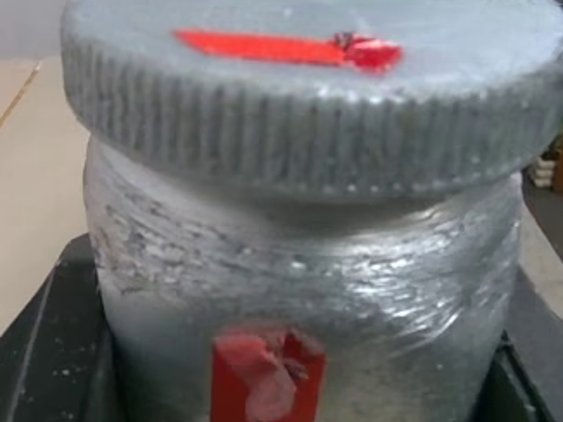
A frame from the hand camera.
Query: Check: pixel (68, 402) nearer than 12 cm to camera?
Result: yes
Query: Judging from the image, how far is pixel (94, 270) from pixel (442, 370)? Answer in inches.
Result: Looks like 1.5 in.
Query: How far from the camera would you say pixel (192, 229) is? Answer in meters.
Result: Depth: 0.056 m.
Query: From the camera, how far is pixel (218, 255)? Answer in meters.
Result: Estimated at 0.056 m.
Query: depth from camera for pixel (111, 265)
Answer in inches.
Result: Looks like 2.5 in.
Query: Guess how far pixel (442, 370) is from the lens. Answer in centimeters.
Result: 6.4 cm or so.
